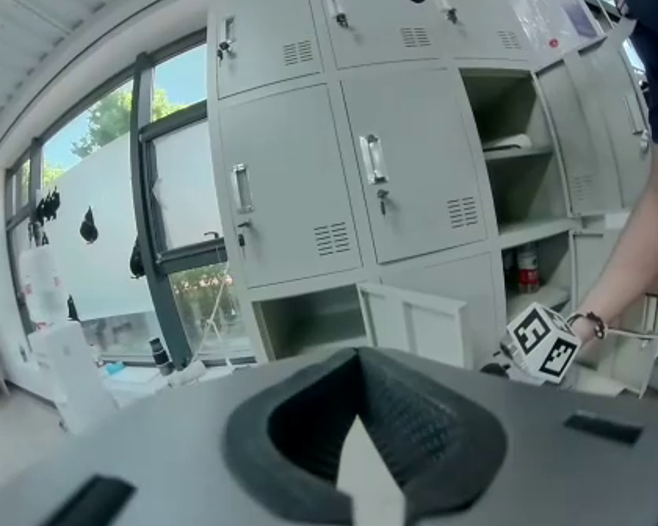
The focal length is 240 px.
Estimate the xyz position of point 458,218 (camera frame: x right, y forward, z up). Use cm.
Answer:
(27.3, 45.1, 9.1)

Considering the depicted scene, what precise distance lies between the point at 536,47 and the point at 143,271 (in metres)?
2.062

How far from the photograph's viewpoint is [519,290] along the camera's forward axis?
635 mm

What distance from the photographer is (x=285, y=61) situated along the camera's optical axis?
0.429 meters

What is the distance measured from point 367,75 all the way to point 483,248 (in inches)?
18.21

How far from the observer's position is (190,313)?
1399 mm

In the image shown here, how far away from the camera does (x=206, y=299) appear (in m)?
1.370

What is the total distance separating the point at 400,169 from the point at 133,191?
5.074 feet

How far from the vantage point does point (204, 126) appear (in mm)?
1168

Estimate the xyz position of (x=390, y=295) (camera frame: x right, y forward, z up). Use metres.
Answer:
(0.104, 0.394, -0.056)

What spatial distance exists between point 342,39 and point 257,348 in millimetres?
744

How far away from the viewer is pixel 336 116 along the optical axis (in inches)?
17.36

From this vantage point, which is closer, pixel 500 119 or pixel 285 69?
pixel 285 69

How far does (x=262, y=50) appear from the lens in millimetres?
428

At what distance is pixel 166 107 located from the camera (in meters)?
1.211

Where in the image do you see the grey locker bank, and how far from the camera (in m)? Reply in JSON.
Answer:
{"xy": [321, 149], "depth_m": 0.455}

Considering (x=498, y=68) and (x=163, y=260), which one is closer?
(x=498, y=68)

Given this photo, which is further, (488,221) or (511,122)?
(511,122)
